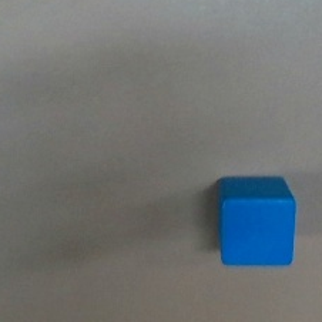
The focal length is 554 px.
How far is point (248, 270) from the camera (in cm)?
43.5
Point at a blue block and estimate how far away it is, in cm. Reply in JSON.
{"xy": [257, 220], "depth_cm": 37.2}
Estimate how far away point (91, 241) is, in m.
0.427
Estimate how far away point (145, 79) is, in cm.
38.6
